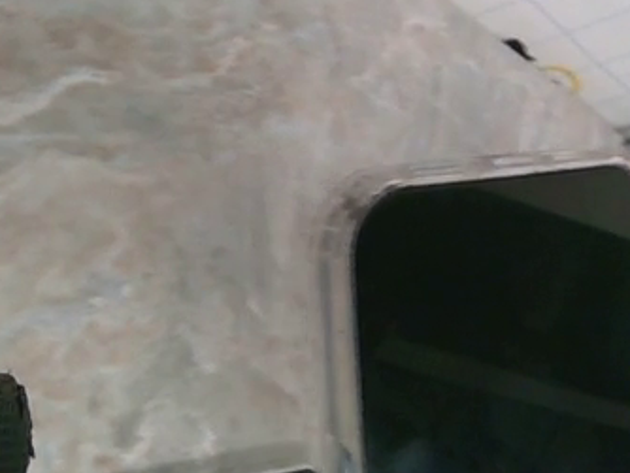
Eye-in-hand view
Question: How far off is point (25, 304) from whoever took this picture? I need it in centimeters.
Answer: 31.3 centimeters

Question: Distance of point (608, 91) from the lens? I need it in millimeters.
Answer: 767 millimeters

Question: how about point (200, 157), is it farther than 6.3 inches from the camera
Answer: yes

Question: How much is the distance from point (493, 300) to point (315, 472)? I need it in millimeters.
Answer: 282 millimeters

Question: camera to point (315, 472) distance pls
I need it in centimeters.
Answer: 39.0 centimeters

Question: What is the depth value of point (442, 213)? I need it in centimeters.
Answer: 12.5 centimeters

